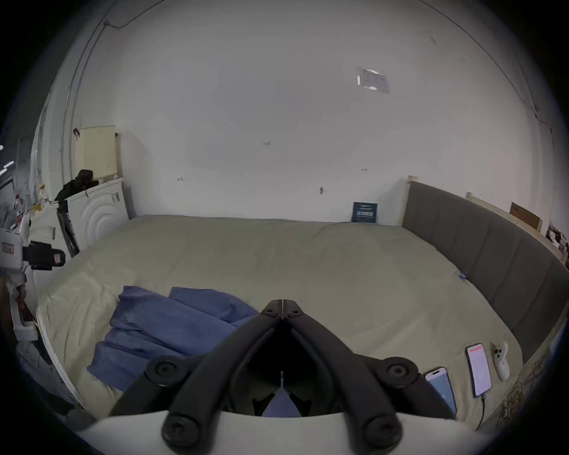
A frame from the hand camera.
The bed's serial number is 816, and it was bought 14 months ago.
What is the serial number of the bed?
The bed's serial number is 816.

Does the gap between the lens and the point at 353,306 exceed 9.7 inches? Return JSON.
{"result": true}

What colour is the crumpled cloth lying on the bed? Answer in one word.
Blue

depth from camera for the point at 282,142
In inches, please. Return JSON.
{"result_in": 36.1}

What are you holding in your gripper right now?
I don't appear to be holding anything in my gripper.

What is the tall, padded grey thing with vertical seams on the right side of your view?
It is the headboard of the bed.

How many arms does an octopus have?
An octopus has eight arms.

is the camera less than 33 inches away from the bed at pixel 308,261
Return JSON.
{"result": true}

